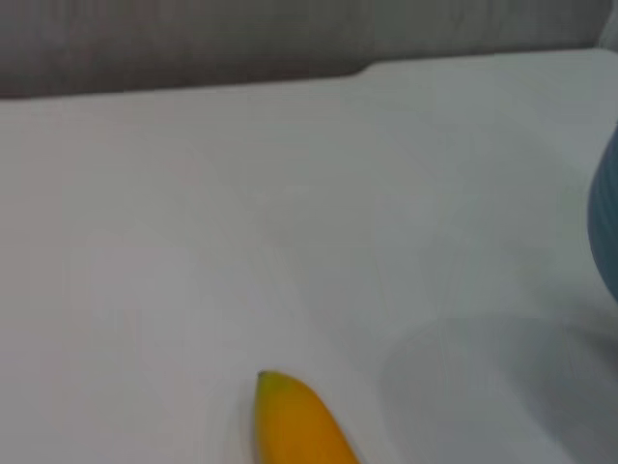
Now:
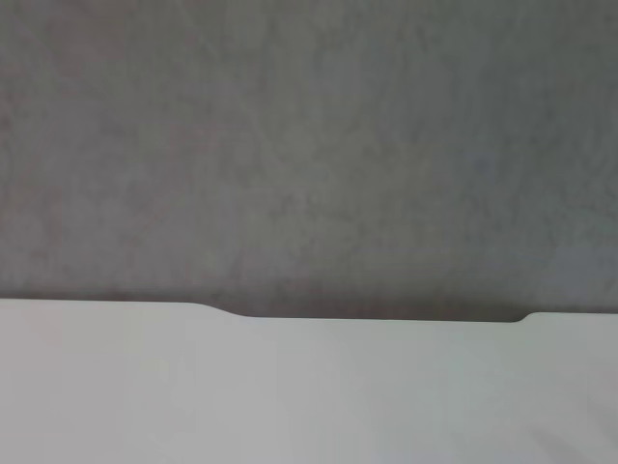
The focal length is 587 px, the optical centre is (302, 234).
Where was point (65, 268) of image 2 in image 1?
out of view
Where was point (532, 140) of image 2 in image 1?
out of view
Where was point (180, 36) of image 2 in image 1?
out of view
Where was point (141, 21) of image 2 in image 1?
out of view
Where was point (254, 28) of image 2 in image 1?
out of view
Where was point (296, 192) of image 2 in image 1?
out of view
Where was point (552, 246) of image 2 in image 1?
out of view
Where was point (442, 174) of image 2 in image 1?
out of view
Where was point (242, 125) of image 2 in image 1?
out of view
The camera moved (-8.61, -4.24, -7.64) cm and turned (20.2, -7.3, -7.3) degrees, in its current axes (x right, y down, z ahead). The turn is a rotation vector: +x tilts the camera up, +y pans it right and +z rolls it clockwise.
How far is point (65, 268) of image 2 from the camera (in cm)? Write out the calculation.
In image 1: out of view, so can't triangulate
Estimated depth ≈ 46.2 cm
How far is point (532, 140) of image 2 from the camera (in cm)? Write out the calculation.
In image 1: out of view, so can't triangulate
Estimated depth ≈ 46.8 cm
